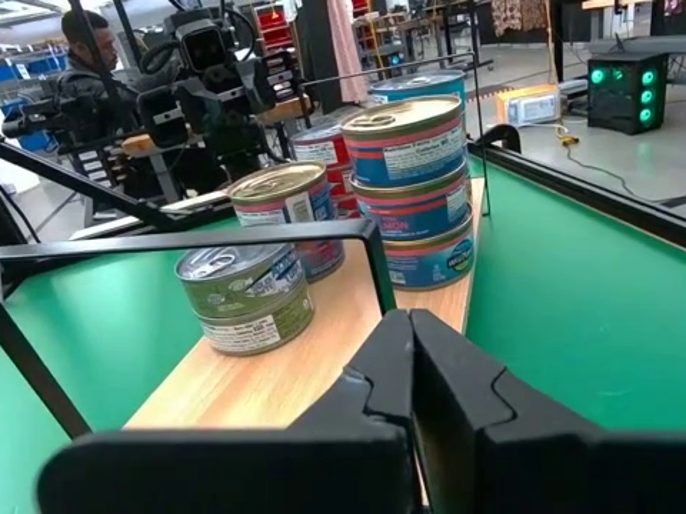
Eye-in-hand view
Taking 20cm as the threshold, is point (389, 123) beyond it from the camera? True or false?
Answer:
True
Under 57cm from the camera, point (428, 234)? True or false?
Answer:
True
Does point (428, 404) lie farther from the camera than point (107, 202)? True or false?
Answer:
False
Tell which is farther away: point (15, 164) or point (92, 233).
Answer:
Point (92, 233)
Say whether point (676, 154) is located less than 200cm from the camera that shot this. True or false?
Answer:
False
